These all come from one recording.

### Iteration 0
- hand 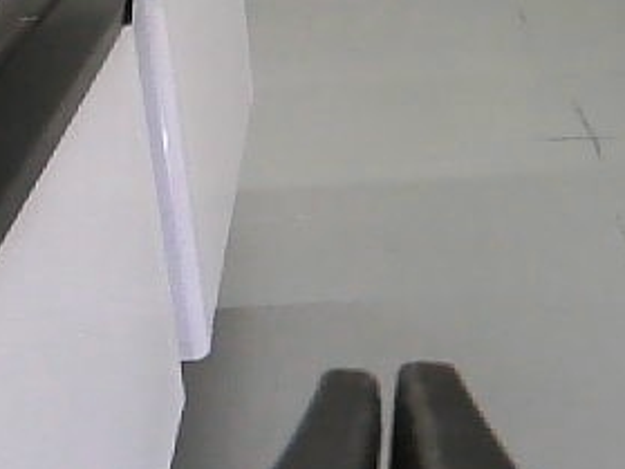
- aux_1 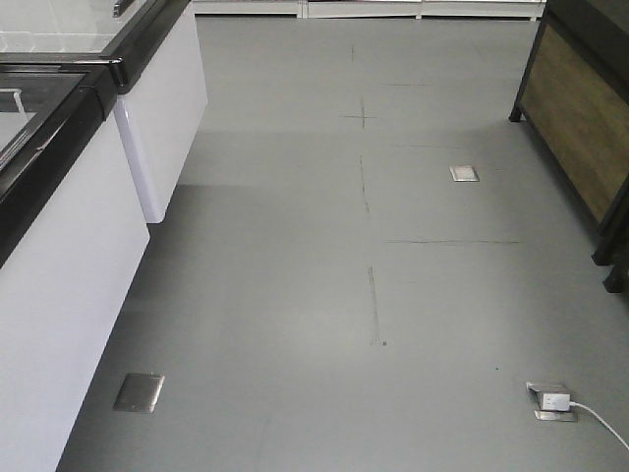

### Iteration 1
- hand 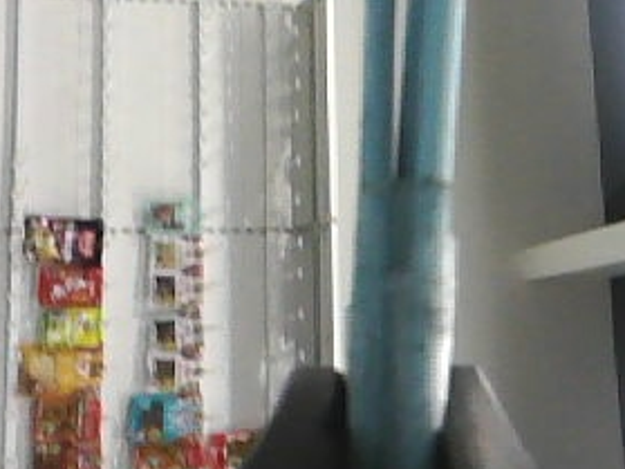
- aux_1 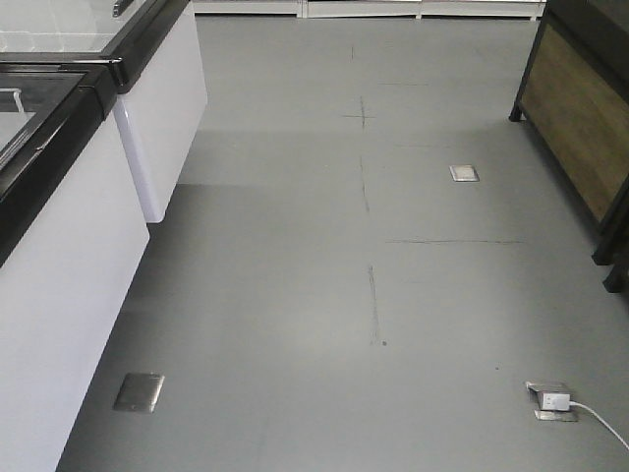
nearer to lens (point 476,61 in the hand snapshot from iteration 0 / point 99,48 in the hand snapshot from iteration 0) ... point 99,48 in the hand snapshot from iteration 0
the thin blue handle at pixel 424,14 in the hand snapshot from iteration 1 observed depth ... 11 centimeters
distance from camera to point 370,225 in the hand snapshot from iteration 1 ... 11 centimeters
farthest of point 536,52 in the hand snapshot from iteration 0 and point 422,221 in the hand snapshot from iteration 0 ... point 536,52 in the hand snapshot from iteration 0
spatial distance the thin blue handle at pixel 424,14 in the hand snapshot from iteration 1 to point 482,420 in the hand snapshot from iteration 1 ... 4 centimeters
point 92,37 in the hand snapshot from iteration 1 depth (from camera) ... 426 centimeters
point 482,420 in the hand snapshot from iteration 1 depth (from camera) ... 10 centimeters
